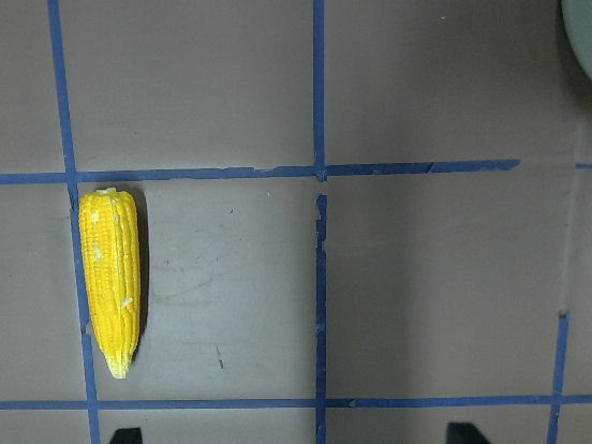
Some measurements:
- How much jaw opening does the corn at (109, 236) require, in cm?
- Just about 4.9 centimetres.
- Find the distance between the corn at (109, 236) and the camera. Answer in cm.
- Looks like 44.3 centimetres.
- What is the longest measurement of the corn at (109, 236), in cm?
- Around 18.3 centimetres long.
